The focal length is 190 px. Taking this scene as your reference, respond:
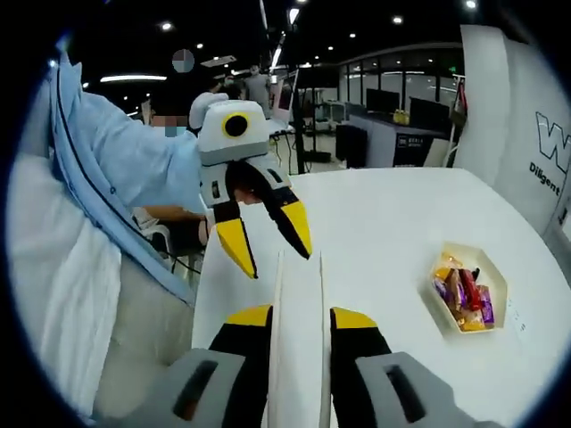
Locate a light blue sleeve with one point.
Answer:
(134,165)

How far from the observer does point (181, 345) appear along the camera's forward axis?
23.9 cm

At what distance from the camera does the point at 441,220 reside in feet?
1.300

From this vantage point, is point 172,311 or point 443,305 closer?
point 443,305

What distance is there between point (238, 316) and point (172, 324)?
0.271 meters

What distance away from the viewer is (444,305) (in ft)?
0.648

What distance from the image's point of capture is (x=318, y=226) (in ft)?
1.358

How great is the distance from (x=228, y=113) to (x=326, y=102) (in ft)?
16.929

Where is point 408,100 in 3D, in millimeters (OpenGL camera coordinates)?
(2445, 2671, -2919)

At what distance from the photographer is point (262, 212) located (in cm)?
46.9

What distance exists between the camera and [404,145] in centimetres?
180.9

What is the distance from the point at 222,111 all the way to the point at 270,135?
56.4cm

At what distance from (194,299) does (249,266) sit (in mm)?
280

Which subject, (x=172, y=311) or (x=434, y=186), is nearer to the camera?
(x=172, y=311)

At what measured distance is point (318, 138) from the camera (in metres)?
3.822

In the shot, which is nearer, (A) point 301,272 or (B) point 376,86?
(A) point 301,272

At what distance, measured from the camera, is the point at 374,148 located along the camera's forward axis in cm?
221.8

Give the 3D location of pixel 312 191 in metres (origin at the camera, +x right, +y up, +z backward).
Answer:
(0.049, 0.091, -0.536)

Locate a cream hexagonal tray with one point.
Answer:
[470, 287]
